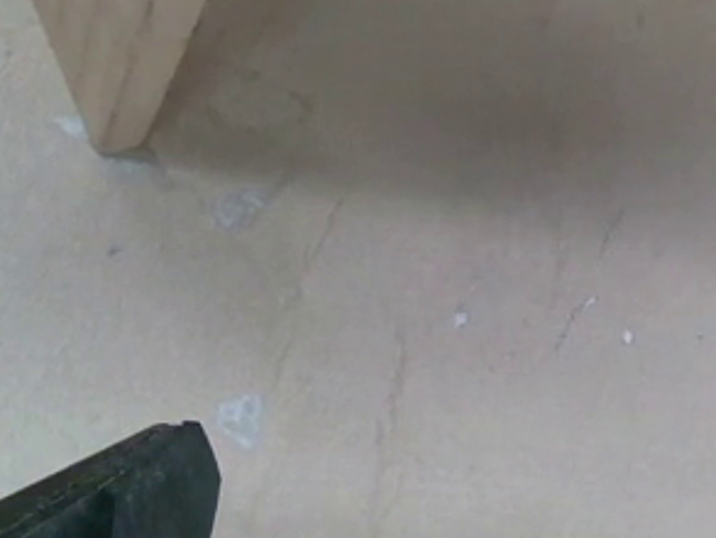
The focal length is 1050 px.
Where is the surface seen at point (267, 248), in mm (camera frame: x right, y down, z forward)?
(-28, -7, 366)

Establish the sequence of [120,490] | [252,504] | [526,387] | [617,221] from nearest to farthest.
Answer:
[120,490] → [252,504] → [526,387] → [617,221]

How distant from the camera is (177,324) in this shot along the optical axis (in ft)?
1.158

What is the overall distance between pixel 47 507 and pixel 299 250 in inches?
10.10

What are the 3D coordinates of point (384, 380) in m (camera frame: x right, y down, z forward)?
(0.011, 0.038, 0.369)

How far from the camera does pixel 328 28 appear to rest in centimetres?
38.8

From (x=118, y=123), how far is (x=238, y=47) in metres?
0.065

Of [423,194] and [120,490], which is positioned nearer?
[120,490]

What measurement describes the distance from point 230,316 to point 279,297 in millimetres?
17

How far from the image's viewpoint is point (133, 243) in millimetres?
354

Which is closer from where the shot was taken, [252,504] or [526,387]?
[252,504]

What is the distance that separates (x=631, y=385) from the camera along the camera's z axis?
1.304ft

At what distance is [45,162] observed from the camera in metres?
0.350

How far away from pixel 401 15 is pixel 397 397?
14.2 centimetres

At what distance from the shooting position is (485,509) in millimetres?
371

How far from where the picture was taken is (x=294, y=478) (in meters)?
0.354

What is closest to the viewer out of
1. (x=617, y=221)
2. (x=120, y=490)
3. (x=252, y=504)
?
(x=120, y=490)

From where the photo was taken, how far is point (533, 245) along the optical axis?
39.6 centimetres

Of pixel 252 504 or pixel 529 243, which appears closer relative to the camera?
pixel 252 504

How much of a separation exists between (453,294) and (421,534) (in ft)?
0.278

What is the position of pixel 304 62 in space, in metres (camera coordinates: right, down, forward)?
(-0.017, -0.073, 0.382)

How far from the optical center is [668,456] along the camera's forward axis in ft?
1.302

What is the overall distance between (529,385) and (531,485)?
0.036 m
